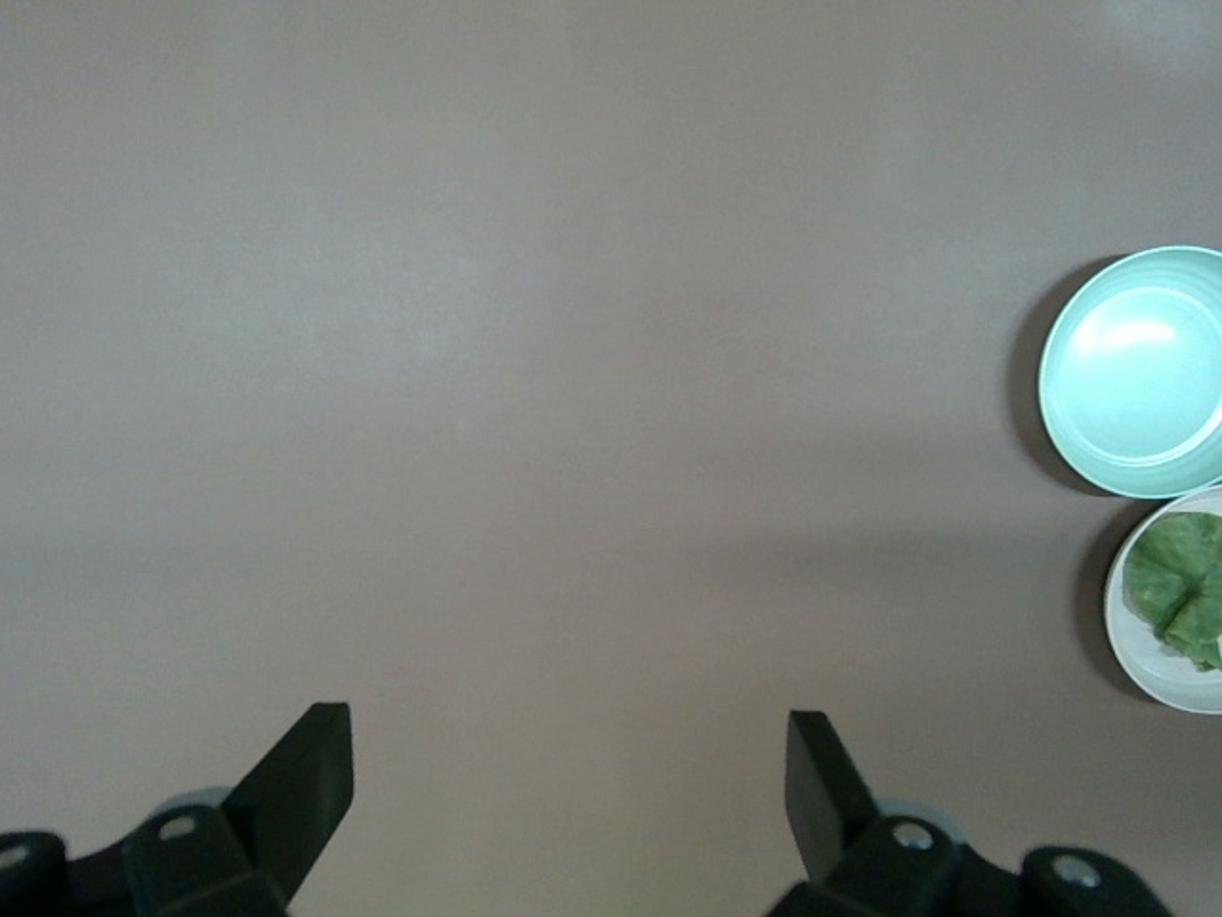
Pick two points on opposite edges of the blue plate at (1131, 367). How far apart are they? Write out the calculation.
Real span: about 19.1 cm
Opposite edges: (1130, 256), (1130, 495)
Span in the image = 495 - 256 = 239 px
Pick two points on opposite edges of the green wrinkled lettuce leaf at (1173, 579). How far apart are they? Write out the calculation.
Real span: about 11.4 cm
Opposite edges: (1173, 514), (1173, 648)
Span in the image = 648 - 514 = 134 px
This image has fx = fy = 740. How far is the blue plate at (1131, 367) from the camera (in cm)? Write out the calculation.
Depth = focal length * real span / span in the image = 740 * 19.1 / 239 = 59.1 cm
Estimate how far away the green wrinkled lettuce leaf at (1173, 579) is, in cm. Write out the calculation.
Depth = focal length * real span / span in the image = 740 * 11.4 / 134 = 63.0 cm
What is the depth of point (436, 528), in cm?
62.5
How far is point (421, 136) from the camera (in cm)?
58.1
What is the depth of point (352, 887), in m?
0.674
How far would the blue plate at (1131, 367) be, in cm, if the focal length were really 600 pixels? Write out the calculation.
Depth = focal length * real span / span in the image = 600 * 19.1 / 239 = 47.9 cm
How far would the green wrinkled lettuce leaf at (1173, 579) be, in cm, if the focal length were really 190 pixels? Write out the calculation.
Depth = focal length * real span / span in the image = 190 * 11.4 / 134 = 16.2 cm
